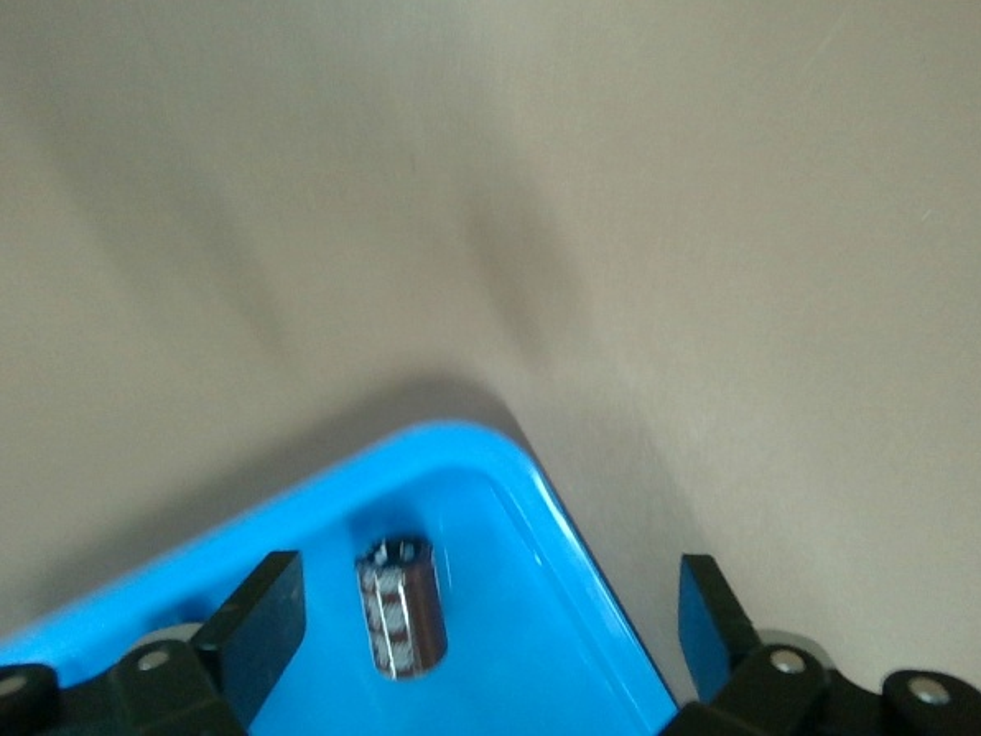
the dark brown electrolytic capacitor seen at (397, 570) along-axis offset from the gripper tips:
6.5 centimetres
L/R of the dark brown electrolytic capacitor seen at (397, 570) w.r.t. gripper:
Left
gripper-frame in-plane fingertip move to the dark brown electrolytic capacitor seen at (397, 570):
Left: 3.9 centimetres; down: 2.4 centimetres
